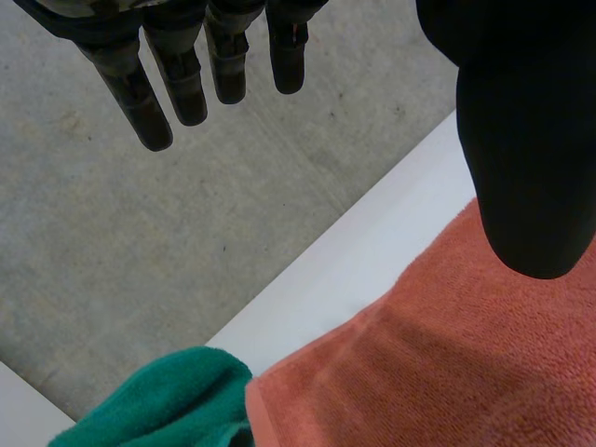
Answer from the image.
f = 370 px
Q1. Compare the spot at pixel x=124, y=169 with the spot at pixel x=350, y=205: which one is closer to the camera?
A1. It's the spot at pixel x=124, y=169.

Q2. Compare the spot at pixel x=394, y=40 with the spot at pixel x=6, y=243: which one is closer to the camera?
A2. It's the spot at pixel x=6, y=243.

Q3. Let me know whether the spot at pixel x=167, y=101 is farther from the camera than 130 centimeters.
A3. no

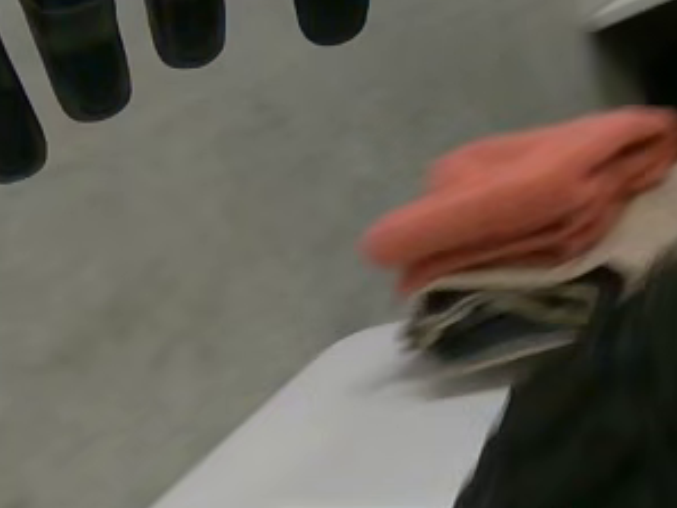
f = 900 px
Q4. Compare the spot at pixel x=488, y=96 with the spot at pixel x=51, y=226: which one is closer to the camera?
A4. It's the spot at pixel x=51, y=226.

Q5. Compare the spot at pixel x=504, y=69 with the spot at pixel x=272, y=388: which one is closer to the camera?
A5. It's the spot at pixel x=272, y=388.

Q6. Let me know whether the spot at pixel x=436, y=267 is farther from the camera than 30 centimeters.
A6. yes

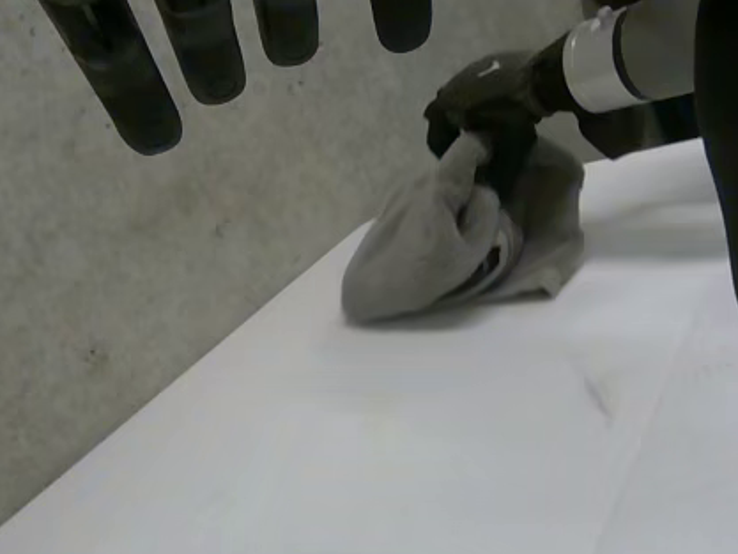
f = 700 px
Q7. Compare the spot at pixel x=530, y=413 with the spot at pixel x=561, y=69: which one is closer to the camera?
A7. It's the spot at pixel x=530, y=413.

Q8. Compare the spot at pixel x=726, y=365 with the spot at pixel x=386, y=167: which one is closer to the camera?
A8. It's the spot at pixel x=726, y=365.

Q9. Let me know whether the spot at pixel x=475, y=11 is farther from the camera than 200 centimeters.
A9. no

